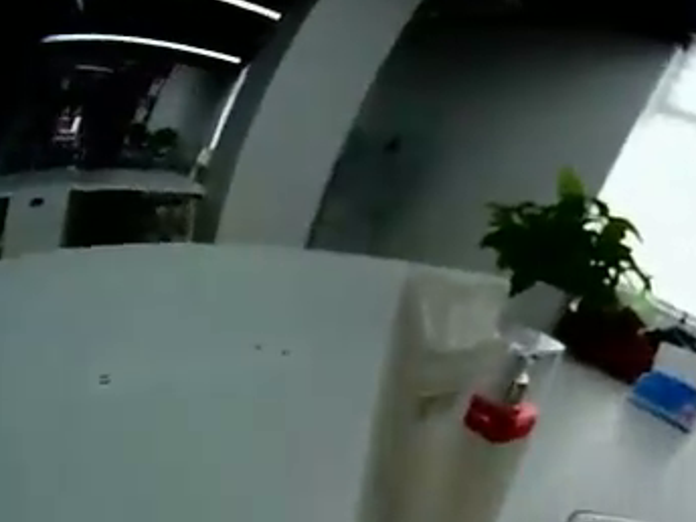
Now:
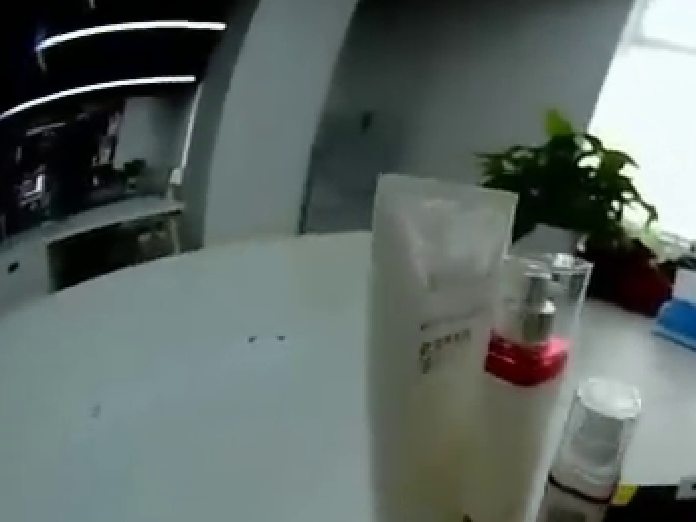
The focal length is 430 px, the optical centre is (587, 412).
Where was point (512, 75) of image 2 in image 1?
[537, 124]
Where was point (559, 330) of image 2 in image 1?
[531, 397]
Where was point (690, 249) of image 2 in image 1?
[681, 321]
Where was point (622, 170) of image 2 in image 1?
[623, 240]
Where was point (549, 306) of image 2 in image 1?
[525, 378]
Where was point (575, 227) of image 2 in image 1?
[570, 290]
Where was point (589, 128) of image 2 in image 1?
[601, 191]
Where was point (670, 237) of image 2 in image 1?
[664, 306]
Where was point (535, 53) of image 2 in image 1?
[562, 106]
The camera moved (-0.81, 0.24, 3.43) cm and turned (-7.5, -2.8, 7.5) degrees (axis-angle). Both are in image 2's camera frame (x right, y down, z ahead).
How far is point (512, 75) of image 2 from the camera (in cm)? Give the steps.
In image 1: (537, 124)
Lens distortion: too large to triangulate
Depth: about 190.1 cm
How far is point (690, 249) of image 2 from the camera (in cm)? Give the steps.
In image 1: (681, 321)
Lens distortion: too large to triangulate
Depth: about 150.7 cm
